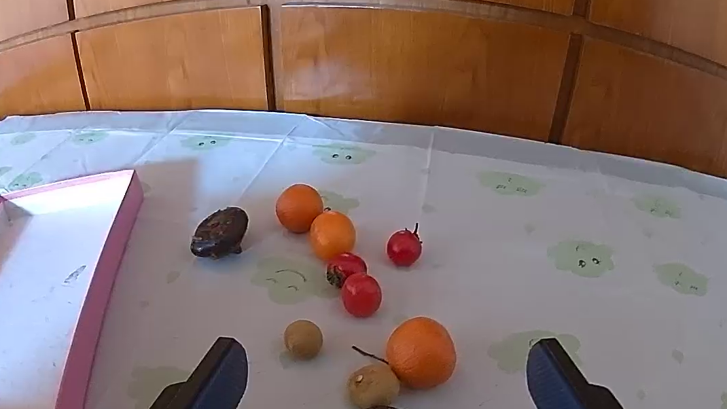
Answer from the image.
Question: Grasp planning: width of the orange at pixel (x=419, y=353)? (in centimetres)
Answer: 3.7 cm

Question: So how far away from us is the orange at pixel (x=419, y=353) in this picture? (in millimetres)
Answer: 219 mm

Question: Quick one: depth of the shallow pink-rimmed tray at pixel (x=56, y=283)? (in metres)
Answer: 0.260 m

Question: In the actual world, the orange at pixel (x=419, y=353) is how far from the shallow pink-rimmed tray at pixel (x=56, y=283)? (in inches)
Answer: 11.4 in

